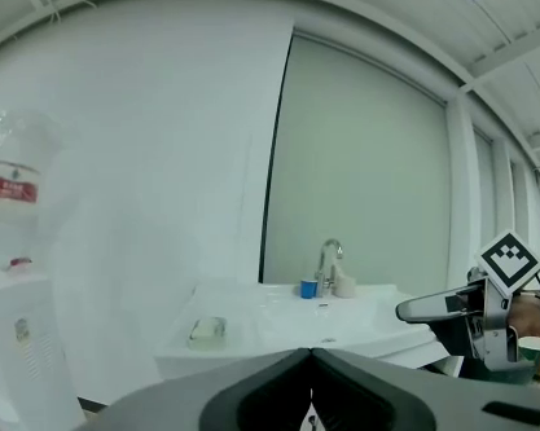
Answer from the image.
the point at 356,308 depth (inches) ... 29.2
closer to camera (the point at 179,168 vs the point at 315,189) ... point at 179,168
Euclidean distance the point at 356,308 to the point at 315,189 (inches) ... 26.7
